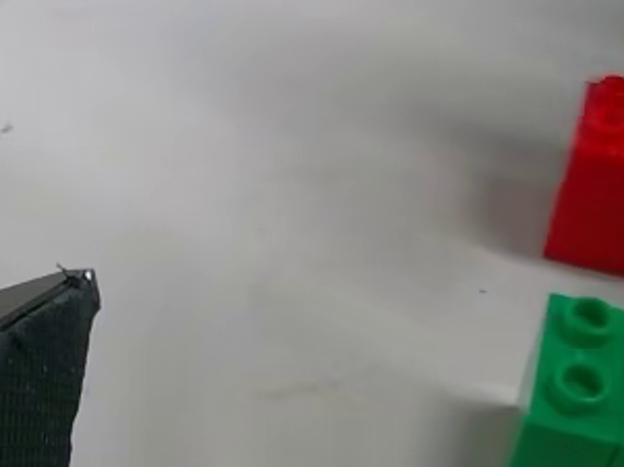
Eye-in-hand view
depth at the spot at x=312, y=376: 187 mm
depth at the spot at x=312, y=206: 226 mm
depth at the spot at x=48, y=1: 313 mm
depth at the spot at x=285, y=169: 236 mm
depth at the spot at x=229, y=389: 183 mm
